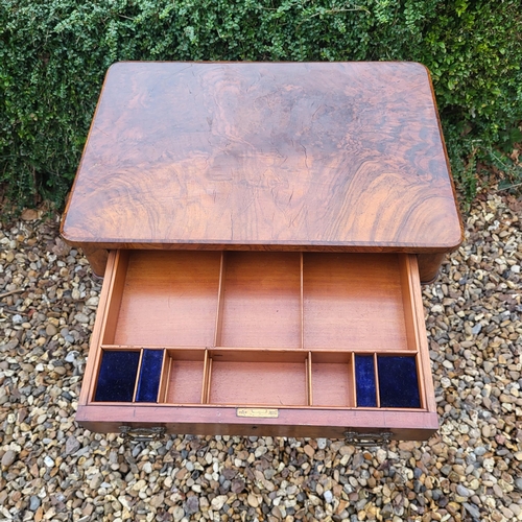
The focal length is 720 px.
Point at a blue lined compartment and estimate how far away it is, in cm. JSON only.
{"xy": [365, 381], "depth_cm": 106.5}
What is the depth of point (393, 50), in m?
1.529
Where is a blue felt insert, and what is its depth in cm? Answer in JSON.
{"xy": [117, 376], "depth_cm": 106.6}
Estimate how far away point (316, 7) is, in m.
1.450
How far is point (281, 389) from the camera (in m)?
1.131
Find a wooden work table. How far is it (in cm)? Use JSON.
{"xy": [262, 244], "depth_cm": 108.9}
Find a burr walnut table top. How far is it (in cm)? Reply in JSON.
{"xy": [266, 160], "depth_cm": 117.4}
